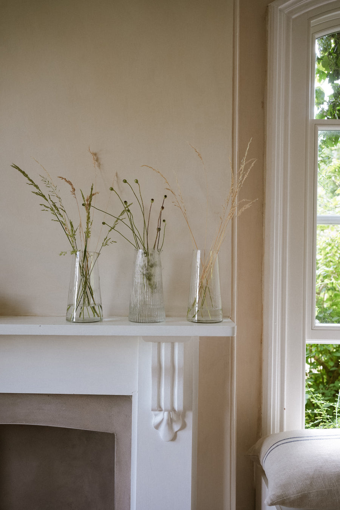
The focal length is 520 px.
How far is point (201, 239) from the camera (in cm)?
160.3
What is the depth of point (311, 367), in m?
1.869
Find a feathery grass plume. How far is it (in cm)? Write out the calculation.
Position in the image: (209, 260)
Edge pixels: (200, 320), (250, 139)
Apparent size = √((250 - 200)² + (320 - 139)²) = 188 px
True size ≈ 55.4 cm
Depth = focal length · true size / apparent size = 520 · 55.4 / 188 = 153.2 cm
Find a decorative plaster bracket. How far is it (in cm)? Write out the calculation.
Position in the image: (167, 384)
Edge pixels: (167, 337), (167, 441)
Apparent size = 441 - 337 = 104 px
True size ≈ 30.3 cm
Depth = focal length · true size / apparent size = 520 · 30.3 / 104 = 151.5 cm
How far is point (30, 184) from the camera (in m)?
1.576
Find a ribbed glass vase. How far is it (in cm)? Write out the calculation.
Position in the image: (147, 288)
Edge pixels: (146, 322), (147, 250)
Apparent size = √((147 - 146)² + (322 - 250)²) = 72 px
True size ≈ 20.5 cm
Depth = focal length · true size / apparent size = 520 · 20.5 / 72 = 148.1 cm
